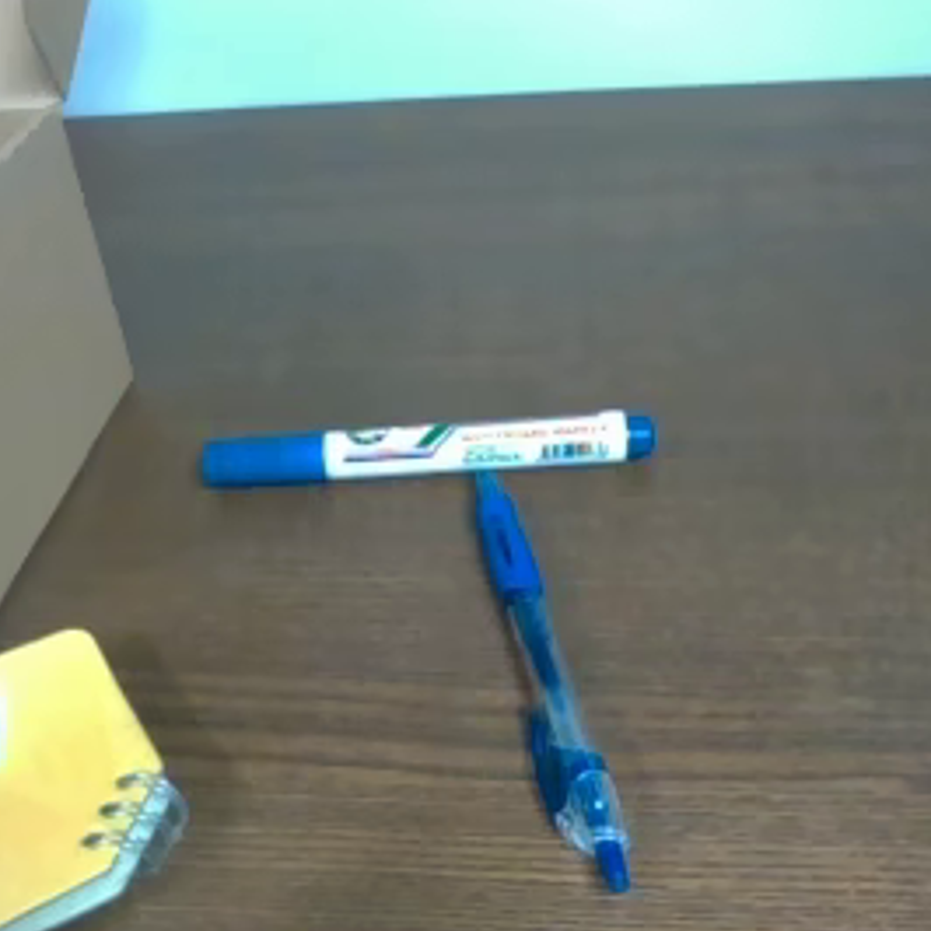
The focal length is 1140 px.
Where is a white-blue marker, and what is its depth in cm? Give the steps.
Position in the image: (603, 435)
Endpoints: (203, 463), (654, 434)
Span in the image = √((654 - 203)² + (463 - 434)²) = 452 px
Physical span ≈ 14.0 cm
Distance from the camera = focal length × physical span / span in the image = 1140 × 14.0 / 452 = 35.3 cm
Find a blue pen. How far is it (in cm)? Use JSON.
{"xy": [572, 768], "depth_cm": 26.4}
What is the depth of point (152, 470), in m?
0.372
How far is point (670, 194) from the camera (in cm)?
48.5
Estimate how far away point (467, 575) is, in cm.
32.7
